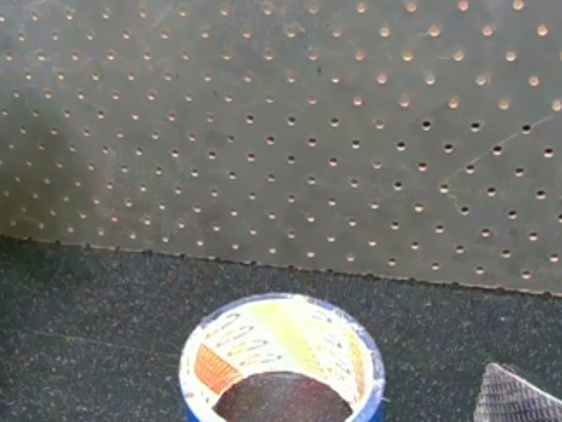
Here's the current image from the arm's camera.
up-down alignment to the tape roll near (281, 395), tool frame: 6 in down.
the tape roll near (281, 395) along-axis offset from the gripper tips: 6 in.
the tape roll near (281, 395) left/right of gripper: Right.
